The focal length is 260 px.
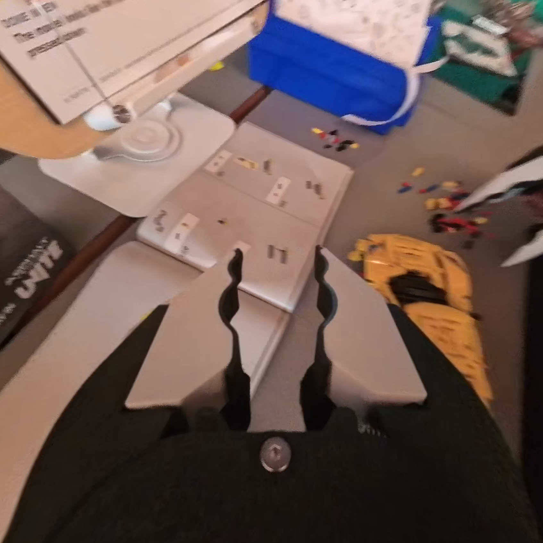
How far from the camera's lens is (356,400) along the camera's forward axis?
64 millimetres

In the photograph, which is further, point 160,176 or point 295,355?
point 160,176

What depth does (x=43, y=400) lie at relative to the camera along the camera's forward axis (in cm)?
22.4

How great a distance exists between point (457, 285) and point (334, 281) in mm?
250

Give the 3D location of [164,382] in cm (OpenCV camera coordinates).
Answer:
(-2.7, 2.9, 6.7)

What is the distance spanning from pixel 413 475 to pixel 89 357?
0.275 m

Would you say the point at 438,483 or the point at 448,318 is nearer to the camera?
the point at 438,483

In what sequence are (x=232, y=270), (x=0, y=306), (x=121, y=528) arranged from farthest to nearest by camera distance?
1. (x=0, y=306)
2. (x=232, y=270)
3. (x=121, y=528)

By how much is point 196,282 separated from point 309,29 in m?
0.442

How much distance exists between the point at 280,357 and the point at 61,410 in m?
0.193

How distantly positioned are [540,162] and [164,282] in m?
0.438

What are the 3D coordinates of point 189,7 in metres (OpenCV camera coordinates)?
(-0.071, -0.233, 0.236)

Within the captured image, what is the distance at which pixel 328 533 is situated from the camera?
0.039m

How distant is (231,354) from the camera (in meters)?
0.075

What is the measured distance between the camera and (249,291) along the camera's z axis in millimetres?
276

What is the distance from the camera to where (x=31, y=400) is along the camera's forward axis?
223 mm

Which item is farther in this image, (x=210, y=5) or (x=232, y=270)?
(x=210, y=5)

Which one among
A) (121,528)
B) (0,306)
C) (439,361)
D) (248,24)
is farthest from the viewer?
(248,24)

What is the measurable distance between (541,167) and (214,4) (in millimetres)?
388

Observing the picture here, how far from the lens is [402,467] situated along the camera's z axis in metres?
0.046

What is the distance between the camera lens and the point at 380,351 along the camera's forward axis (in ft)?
0.241

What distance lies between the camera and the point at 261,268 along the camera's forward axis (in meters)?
0.282

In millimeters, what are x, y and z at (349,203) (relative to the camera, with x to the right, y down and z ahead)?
(114, -98, 371)
